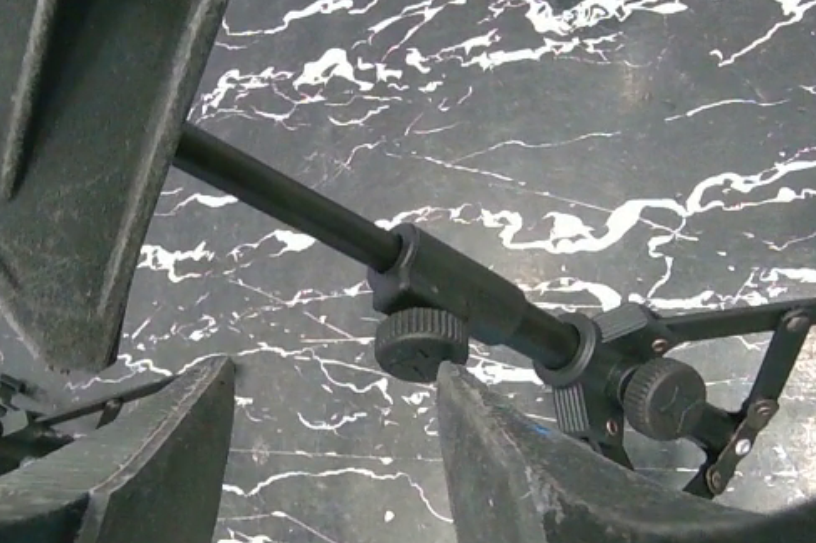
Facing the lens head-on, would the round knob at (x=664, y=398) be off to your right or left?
left
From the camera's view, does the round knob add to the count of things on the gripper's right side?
yes
